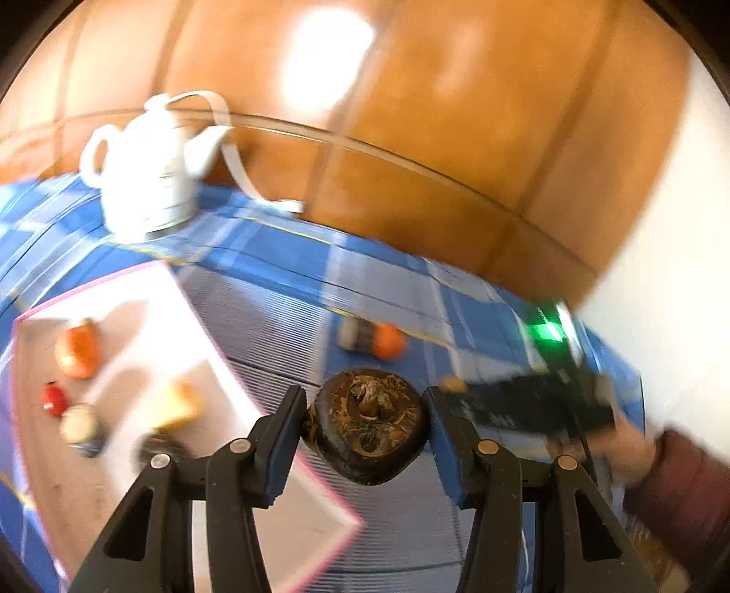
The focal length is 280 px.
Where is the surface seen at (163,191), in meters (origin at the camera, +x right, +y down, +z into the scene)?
(-0.251, -0.160, 0.260)

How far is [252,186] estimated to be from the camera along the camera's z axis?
443 millimetres

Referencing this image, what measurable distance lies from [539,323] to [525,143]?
1.388ft

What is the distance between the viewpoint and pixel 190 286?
260 millimetres

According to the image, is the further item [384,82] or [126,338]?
[384,82]

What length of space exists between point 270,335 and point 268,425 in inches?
7.32

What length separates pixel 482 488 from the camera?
0.061 m

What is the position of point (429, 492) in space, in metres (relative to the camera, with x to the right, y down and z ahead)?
(0.055, 0.145, 0.196)

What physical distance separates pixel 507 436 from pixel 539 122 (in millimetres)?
529

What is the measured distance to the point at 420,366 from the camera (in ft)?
1.016

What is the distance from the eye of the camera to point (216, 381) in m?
0.197

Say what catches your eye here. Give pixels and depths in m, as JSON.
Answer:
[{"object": "pink-edged tray", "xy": [315, 483], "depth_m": 0.146}, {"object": "dark brown fruit", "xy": [368, 425], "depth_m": 0.094}]

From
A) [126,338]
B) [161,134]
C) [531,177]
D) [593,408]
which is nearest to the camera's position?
[593,408]

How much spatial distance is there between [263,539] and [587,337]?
77.0cm

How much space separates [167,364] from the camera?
7.40 inches

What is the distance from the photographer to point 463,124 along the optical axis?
37.1 centimetres

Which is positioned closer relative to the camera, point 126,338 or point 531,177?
point 126,338

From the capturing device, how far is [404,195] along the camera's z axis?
46.5 cm
